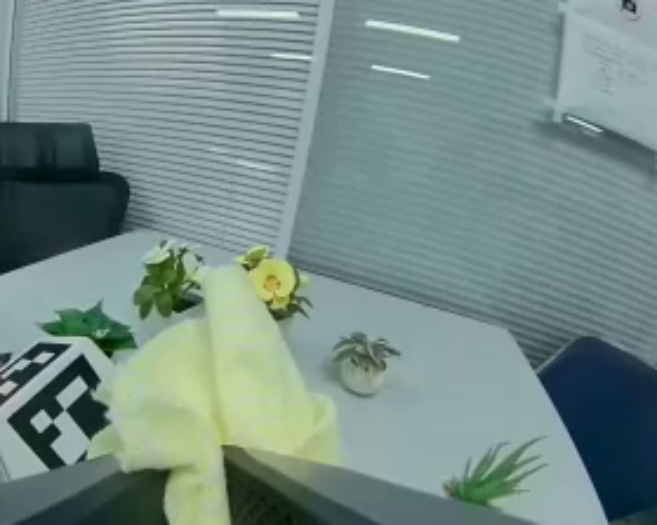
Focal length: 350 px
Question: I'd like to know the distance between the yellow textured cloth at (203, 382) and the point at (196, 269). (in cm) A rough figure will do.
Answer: about 37 cm

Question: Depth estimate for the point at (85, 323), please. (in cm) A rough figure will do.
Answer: about 32 cm

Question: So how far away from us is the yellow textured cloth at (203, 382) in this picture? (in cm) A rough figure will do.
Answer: about 10 cm

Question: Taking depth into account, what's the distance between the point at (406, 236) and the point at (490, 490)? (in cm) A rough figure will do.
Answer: about 67 cm

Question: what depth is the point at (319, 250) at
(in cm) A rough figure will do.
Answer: about 93 cm

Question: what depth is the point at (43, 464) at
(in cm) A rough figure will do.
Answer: about 11 cm

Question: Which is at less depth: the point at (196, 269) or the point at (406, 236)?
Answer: the point at (196, 269)

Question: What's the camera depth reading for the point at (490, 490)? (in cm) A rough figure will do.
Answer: about 28 cm

